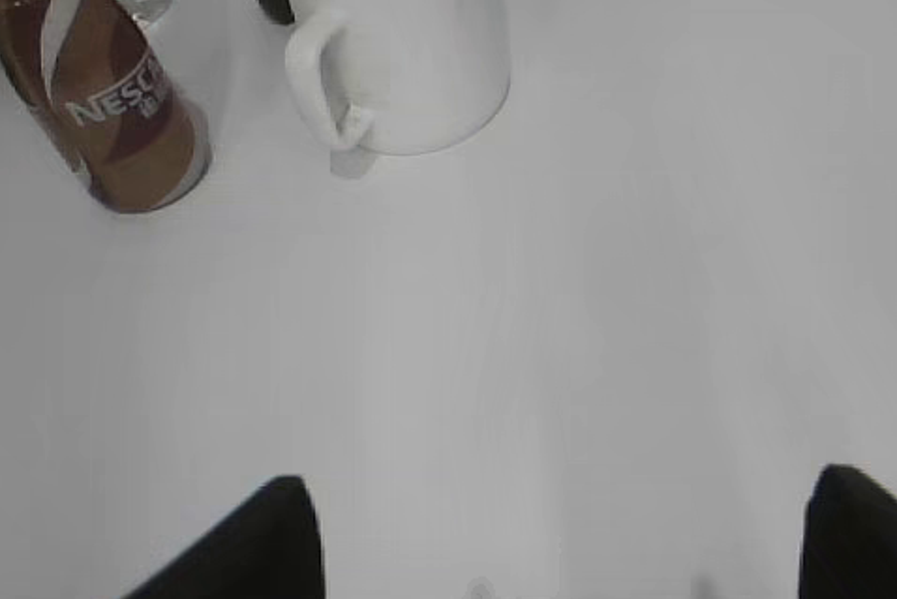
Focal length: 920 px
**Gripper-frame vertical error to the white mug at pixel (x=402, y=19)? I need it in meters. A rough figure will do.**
up: 0.04 m

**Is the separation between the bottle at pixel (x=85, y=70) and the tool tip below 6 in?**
no

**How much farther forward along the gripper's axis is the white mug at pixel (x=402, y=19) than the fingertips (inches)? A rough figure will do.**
11 in

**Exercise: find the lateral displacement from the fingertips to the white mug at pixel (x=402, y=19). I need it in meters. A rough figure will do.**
left: 0.06 m

